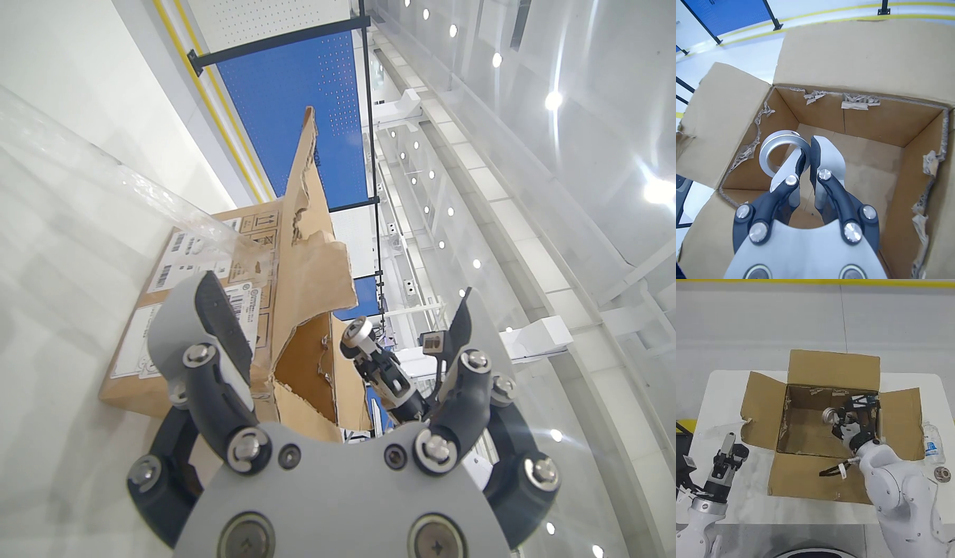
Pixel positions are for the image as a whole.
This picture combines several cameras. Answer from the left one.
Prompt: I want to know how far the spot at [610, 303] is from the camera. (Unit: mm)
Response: 4283mm

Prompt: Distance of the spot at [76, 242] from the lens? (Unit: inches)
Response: 8.5in

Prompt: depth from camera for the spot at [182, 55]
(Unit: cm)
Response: 145.1cm

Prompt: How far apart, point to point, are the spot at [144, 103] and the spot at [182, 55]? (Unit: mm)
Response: 1770mm

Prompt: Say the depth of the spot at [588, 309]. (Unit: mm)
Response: 4349mm

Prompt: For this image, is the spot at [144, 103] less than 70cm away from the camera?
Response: yep

